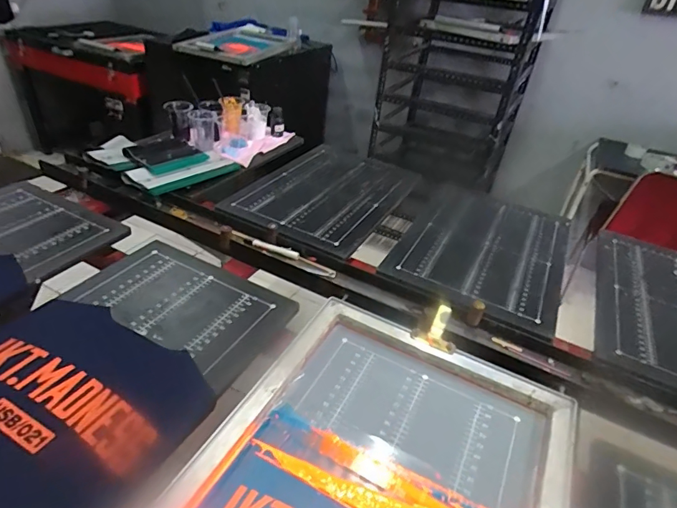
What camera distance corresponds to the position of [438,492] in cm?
61.1

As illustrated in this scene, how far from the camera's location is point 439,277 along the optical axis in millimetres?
1001

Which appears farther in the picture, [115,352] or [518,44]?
[518,44]

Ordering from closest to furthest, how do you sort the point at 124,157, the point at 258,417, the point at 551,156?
the point at 258,417 → the point at 124,157 → the point at 551,156

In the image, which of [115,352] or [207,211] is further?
[207,211]

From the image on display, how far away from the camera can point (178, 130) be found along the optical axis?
1.410 m

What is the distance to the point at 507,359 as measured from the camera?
0.816 meters

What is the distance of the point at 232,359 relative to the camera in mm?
768

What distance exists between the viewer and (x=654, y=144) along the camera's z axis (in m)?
2.020

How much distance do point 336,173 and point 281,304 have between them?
0.610m

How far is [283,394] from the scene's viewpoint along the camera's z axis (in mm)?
698

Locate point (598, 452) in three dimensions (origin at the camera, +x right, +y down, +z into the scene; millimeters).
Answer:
(397, 303, 677)

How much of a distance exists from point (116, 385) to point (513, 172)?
210.3 centimetres

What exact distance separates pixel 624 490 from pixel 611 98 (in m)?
1.884

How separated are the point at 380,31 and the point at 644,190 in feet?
4.783

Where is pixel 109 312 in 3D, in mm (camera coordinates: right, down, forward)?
(-418, 106, 800)

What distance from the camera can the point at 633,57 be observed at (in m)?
1.859

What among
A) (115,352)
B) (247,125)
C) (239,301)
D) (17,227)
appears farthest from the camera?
(247,125)

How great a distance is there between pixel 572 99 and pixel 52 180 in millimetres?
2110

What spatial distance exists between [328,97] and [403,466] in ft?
7.851

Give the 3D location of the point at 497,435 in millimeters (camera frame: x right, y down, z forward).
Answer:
(249, 284, 692)

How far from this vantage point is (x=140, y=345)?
2.491 feet
